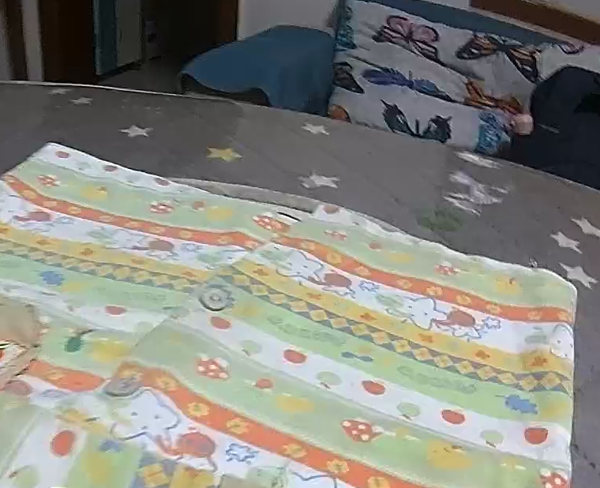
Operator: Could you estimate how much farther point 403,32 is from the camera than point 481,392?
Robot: 57.1 inches
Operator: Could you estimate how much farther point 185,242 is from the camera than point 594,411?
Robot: 2.9 inches
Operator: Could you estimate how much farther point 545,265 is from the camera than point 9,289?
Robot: 3.8 inches
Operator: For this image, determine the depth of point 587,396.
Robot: 9.5 inches
